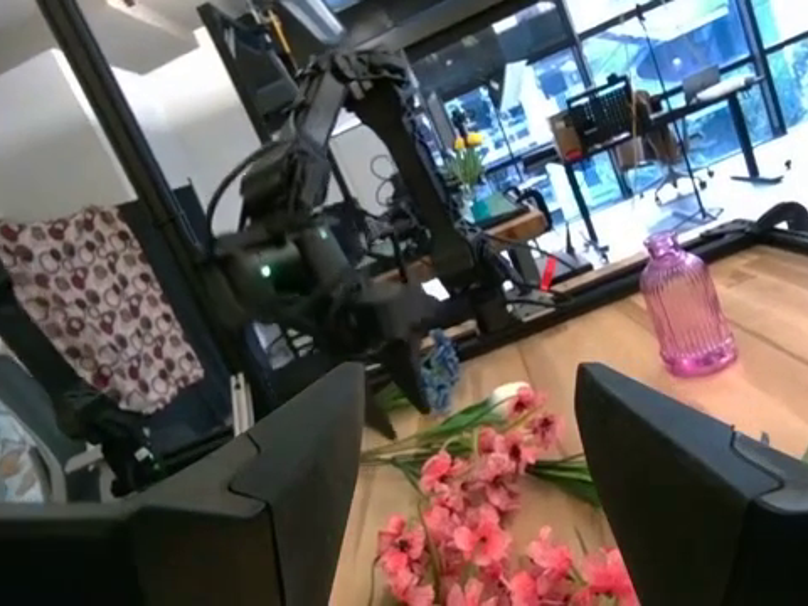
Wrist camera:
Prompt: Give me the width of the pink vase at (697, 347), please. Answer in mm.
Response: Around 57 millimetres across.

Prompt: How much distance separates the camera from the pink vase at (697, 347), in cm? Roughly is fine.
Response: Estimated at 48 centimetres.

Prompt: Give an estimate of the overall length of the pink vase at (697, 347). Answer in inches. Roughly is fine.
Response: It's about 5 inches long.

